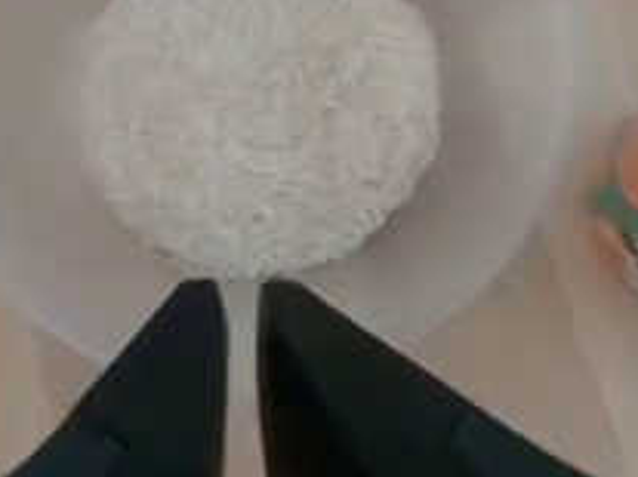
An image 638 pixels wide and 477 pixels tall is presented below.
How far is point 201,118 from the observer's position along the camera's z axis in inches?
10.53

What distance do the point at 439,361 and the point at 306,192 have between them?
57mm

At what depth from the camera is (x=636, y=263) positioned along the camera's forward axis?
0.26 meters

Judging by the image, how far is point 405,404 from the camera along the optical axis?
0.264 ft

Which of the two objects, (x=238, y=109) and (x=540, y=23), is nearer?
(x=540, y=23)

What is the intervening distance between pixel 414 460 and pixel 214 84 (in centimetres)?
20.8

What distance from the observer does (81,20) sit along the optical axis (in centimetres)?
27.3

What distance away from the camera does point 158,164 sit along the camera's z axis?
266 millimetres

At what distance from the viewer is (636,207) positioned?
0.785 ft

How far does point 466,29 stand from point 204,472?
203mm

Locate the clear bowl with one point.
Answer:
(254, 81)

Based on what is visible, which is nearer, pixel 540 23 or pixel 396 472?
pixel 396 472

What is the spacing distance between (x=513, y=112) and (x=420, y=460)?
6.74 inches

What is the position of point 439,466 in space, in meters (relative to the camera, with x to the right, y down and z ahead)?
(0.008, 0.015, 0.071)

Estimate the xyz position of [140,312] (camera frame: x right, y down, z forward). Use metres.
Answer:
(-0.041, 0.017, 0.229)

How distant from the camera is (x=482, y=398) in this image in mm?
273

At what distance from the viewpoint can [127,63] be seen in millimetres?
272

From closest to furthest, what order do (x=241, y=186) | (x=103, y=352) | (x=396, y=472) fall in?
1. (x=396, y=472)
2. (x=103, y=352)
3. (x=241, y=186)
